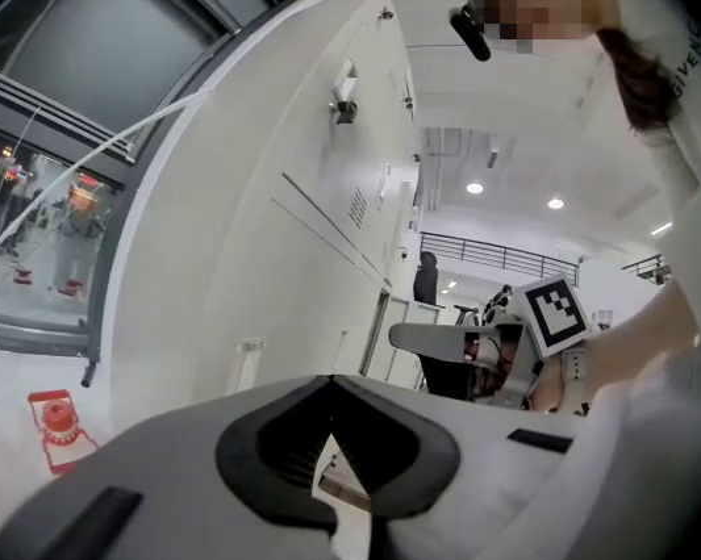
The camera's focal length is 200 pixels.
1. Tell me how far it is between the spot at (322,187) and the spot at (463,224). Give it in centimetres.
734.9 cm
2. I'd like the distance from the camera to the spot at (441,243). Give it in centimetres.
650.5 cm
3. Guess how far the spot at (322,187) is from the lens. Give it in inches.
10.0 in
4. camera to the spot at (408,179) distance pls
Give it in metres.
0.810 m
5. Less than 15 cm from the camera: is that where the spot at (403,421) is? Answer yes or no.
Yes
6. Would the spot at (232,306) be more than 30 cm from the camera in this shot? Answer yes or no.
No
